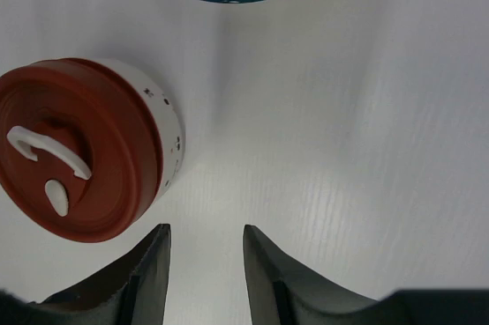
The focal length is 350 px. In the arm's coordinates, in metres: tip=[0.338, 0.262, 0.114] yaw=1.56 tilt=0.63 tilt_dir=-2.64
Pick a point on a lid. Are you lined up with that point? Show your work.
Lid: pixel (71, 143)
Spot straight below the gripper: (257, 169)
Offset right in the image ≈ -0.088 m
Offset up in the image ≈ 0.029 m
Image right, in the arm's axes = (cos(yaw), sin(yaw)) = (cos(1.56), sin(1.56)) = (0.011, 1.000)
Image up, in the arm's axes = (-sin(yaw), cos(yaw)) = (-1.000, 0.011)
Move = offset right × image right + offset up × image up = -0.088 × (0.011, 1.000) + 0.029 × (-1.000, 0.011) = (-0.030, -0.088) m
New position = tip + move = (0.338, 0.262) + (-0.030, -0.088) = (0.308, 0.174) m
Distance to move = √((-0.030)² + (-0.088)²) = 0.093 m
Lined up (within 0.02 m)? 0.093 ≥ 0.02, so no
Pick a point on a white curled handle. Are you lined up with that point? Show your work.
White curled handle: pixel (21, 138)
Spot straight below the gripper: (257, 169)
Offset right in the image ≈ -0.109 m
Offset up in the image ≈ 0.033 m
Image right, in the arm's axes = (cos(yaw), sin(yaw)) = (cos(1.56), sin(1.56)) = (0.011, 1.000)
Image up, in the arm's axes = (-sin(yaw), cos(yaw)) = (-1.000, 0.011)
Move = offset right × image right + offset up × image up = -0.109 × (0.011, 1.000) + 0.033 × (-1.000, 0.011) = (-0.034, -0.109) m
New position = tip + move = (0.338, 0.262) + (-0.034, -0.109) = (0.304, 0.153) m
Distance to move = √((-0.034)² + (-0.109)²) = 0.114 m
Lined up (within 0.02 m)? 0.114 ≥ 0.02, so no
